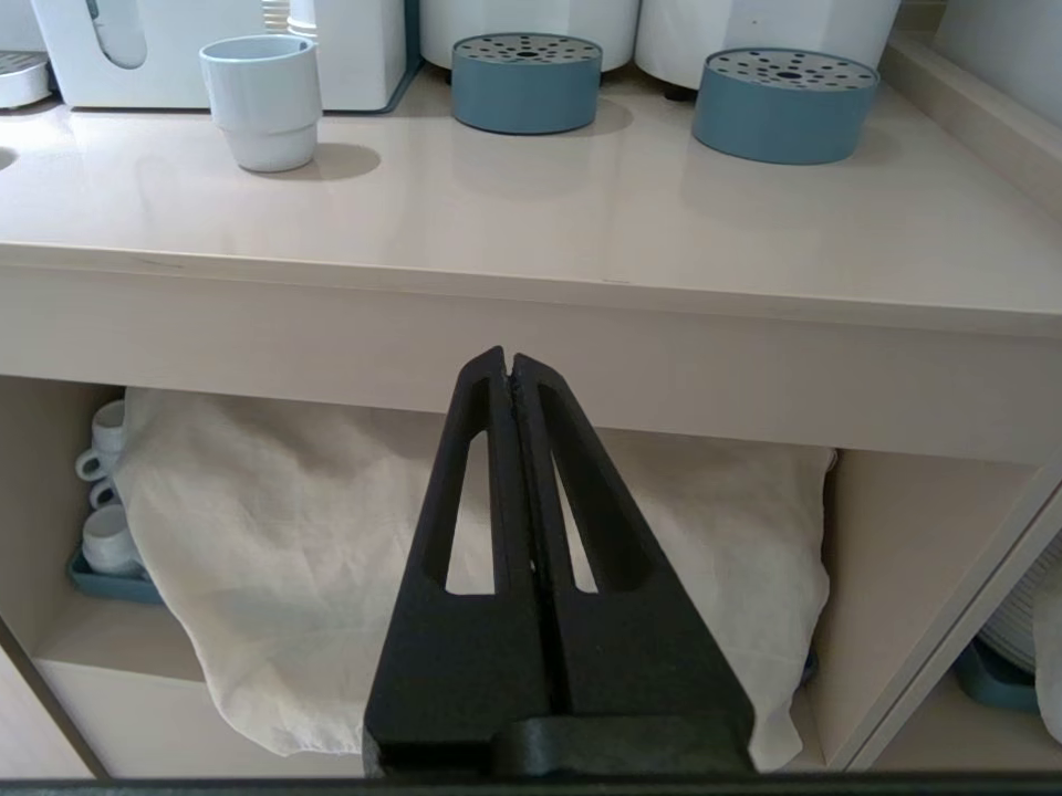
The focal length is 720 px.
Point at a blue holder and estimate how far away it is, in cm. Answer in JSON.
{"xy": [782, 97], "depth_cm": 49.6}
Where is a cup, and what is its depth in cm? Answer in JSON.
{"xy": [261, 67], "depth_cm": 46.5}
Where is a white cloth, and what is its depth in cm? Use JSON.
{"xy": [271, 488], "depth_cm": 73.9}
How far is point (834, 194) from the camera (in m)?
0.478
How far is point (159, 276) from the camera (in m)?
0.429
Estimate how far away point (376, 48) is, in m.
0.579
